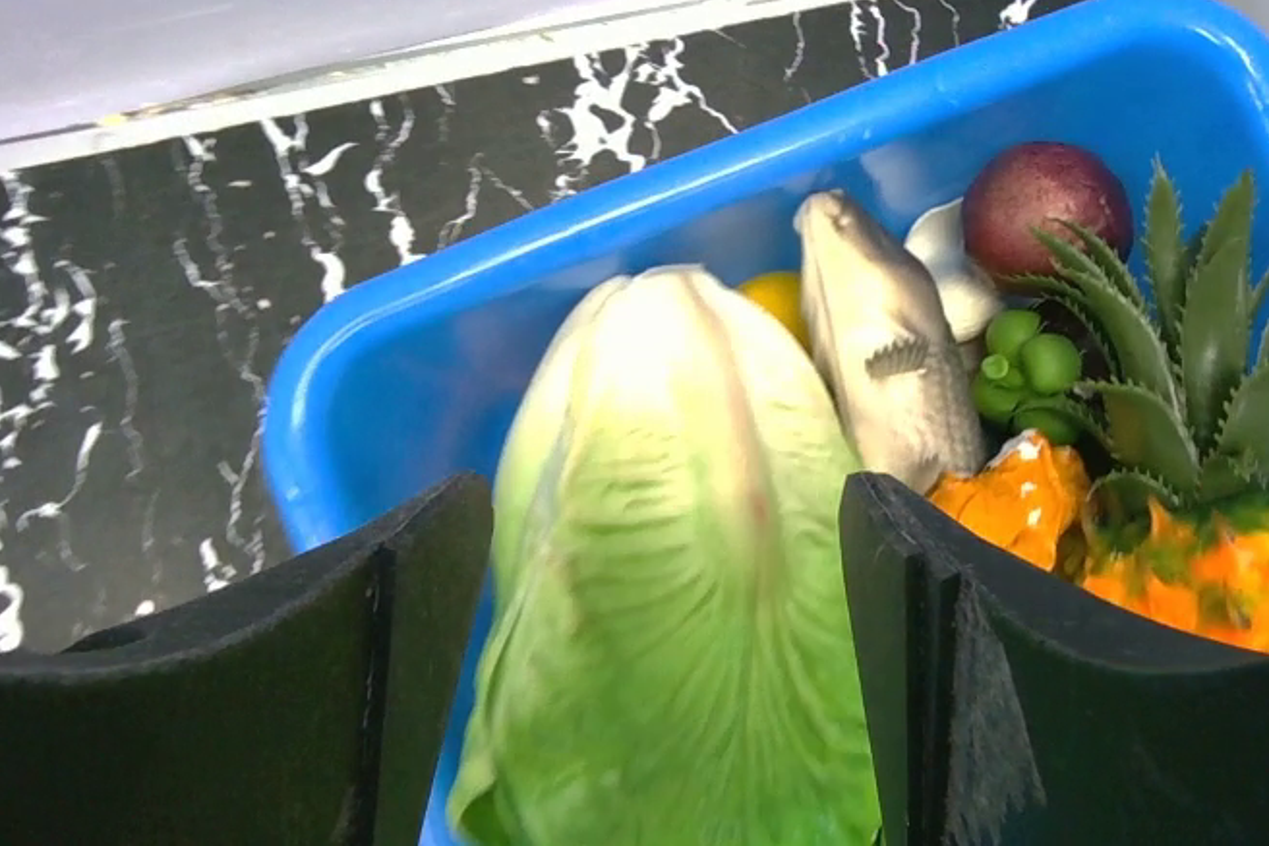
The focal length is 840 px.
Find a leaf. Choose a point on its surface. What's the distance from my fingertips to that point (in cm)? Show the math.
Where the fingertips would meet: at (662, 487), depth ≈ 14.9 cm
Leaf: at (1150, 440), depth ≈ 22.7 cm
Forward = object depth − fingertip depth = 22.7 − 14.9 = 7.8 cm
Right of the fingertips ≈ 12.8 cm
Down from the fingertips ≈ -0.3 cm
Distance = √(forward² + right² + down²) = √(7.8² + 12.8² + (-0.3)²) = 15.0 cm
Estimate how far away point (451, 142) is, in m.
0.363
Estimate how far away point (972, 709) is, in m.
0.082
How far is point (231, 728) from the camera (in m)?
0.065
